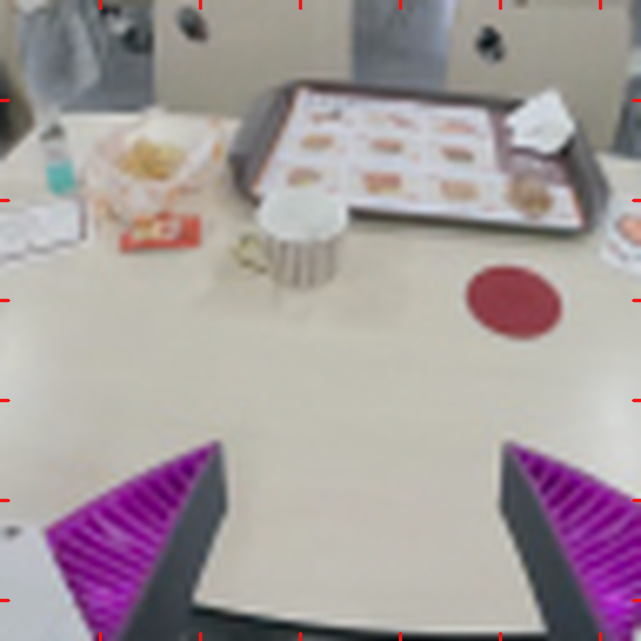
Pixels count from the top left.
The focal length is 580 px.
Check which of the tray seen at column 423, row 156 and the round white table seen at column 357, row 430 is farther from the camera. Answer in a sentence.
I'd go with the tray.
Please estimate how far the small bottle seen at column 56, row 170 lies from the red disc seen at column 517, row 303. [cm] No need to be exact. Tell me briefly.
approx 52 centimeters
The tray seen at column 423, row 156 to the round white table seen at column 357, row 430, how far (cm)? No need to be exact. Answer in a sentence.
I get 38 centimeters.
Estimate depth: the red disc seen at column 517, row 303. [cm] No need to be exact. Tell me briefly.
Roughly 52 centimeters from the viewpoint.
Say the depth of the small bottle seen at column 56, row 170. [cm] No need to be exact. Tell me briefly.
Maybe 61 centimeters.
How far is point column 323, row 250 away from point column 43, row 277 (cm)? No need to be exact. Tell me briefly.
Straight line: 28 centimeters.
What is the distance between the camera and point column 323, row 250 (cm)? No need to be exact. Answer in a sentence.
It's 50 centimeters away.
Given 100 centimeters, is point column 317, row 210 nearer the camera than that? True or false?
true
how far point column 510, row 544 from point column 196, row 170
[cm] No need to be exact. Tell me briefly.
About 46 centimeters.
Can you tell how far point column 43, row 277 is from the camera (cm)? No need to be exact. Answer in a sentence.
Its depth is about 54 centimeters.
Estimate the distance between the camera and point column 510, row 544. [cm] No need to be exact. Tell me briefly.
Roughly 36 centimeters.
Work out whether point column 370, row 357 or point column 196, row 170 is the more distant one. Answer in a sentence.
It's point column 196, row 170.
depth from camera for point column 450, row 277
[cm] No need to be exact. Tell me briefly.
Approximately 54 centimeters.
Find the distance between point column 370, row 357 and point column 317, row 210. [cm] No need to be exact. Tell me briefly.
Approximately 14 centimeters.
